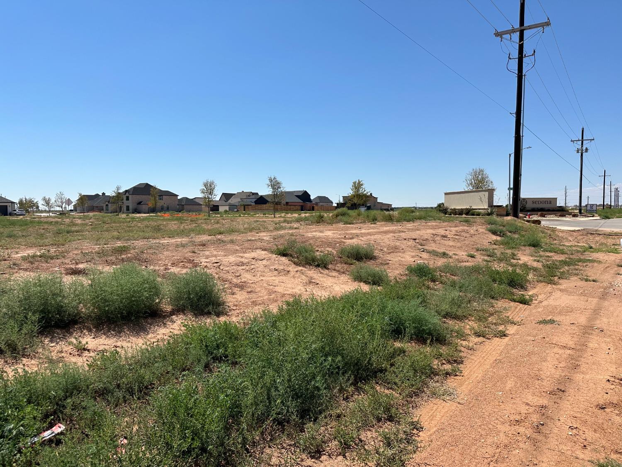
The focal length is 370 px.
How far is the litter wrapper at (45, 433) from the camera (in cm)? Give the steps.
Edge pixels: (29, 444), (63, 425)
Actual size ≈ 36.6 cm
Apparent size = √((63 − 29)² + (444 − 425)²) = 39 px
Distance from the camera = focal length × actual size ÷ apparent size = 370 × 36.6 ÷ 39 = 347.2 cm
